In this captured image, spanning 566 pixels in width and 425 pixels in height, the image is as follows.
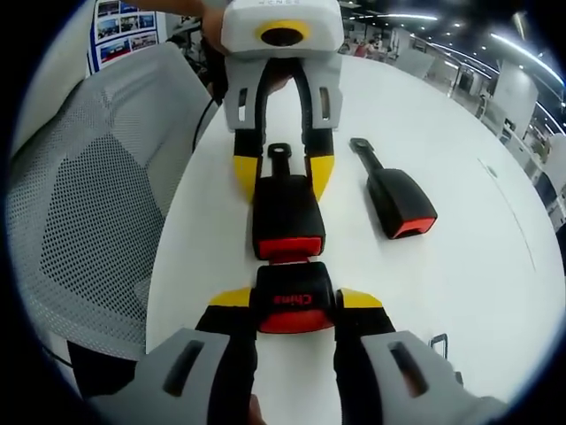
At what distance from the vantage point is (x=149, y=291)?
0.117m

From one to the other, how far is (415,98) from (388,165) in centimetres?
43.9

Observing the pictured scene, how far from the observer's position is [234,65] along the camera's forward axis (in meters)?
0.104

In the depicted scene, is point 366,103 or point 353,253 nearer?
point 353,253

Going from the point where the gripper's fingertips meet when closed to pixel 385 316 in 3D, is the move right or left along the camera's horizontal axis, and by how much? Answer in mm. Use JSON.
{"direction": "right", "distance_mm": 42}

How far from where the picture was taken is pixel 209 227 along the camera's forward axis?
0.520ft

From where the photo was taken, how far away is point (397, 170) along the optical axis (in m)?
0.173

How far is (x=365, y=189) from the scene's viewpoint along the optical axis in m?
0.191

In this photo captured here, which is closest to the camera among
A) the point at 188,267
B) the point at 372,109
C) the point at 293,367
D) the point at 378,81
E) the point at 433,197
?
the point at 293,367

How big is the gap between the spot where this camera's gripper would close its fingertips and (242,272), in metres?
0.043

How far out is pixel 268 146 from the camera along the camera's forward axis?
0.720 feet

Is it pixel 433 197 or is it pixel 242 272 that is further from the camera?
pixel 433 197

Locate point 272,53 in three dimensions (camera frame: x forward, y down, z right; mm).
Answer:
(95, -109, -10)

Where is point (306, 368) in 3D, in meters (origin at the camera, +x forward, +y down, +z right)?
(0.093, 0.106, 0.013)

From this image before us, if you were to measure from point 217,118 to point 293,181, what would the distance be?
0.758 ft

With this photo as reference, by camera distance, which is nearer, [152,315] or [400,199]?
[152,315]

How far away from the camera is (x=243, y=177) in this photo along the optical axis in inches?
6.10

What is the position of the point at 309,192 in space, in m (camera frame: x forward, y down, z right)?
(0.153, -0.016, 0.018)

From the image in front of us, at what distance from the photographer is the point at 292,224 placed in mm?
128

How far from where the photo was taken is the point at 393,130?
27.3 cm

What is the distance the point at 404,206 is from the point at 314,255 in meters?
0.089

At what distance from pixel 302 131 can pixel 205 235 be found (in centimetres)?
12.4

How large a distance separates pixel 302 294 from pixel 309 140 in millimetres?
116

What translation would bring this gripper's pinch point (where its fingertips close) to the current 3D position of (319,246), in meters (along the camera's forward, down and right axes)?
(0.002, -0.038, 0.018)

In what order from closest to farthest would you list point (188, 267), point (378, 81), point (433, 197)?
point (188, 267) < point (433, 197) < point (378, 81)

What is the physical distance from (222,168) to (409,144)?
292 millimetres

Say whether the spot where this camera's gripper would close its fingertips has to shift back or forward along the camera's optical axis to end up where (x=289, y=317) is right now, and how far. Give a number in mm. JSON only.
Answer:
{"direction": "back", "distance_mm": 29}
